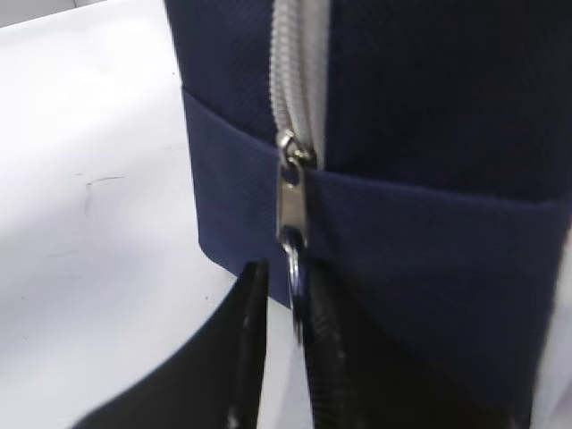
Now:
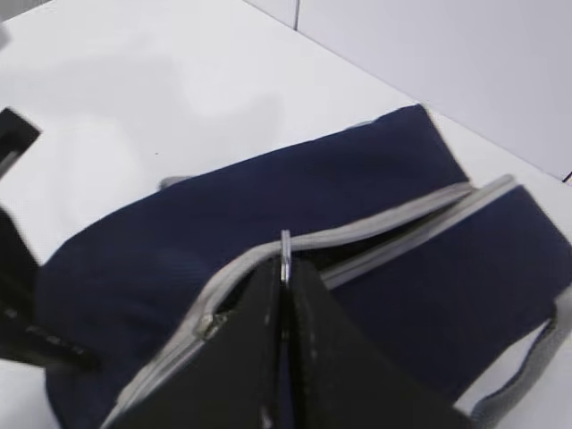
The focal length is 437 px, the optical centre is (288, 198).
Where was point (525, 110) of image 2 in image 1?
out of view
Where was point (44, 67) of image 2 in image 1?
[71, 36]
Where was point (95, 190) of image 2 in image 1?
[110, 100]
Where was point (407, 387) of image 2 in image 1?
on the gripper
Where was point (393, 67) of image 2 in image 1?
out of view
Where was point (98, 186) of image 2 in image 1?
[114, 96]
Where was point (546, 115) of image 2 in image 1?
out of view
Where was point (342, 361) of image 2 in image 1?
on the gripper
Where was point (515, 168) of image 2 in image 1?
out of view
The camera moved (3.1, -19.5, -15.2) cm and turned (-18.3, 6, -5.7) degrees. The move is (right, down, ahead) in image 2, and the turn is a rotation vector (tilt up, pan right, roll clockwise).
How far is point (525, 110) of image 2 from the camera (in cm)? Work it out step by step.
Same point in image 1: out of view, so can't triangulate
Depth ≈ 49.2 cm
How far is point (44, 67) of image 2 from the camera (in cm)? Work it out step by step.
Same point in image 1: (71, 36)
Lens distortion: small
With the camera's turn undone = (71, 36) rotated by (18.3, -6, 5.7) degrees = (-16, -203)
Shift in y = -203 − 67 = -270 px
Pixels from centre = -203 − 198 = -401 px
Depth = (focal length × move down − pixels from centre × move ahead) / shift = (437 × (-19.5) − (-401) × (-15.2)) / (-270) = (-8521.5 − 6095.2) / (-270) = -14616.7 / (-270) = 54.1 cm
